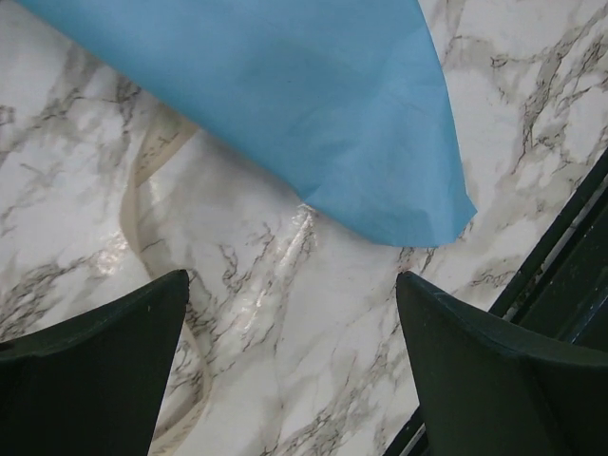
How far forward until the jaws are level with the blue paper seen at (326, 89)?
0.097 metres

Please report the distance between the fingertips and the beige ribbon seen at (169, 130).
0.126 metres

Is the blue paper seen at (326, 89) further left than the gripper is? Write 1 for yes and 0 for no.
0

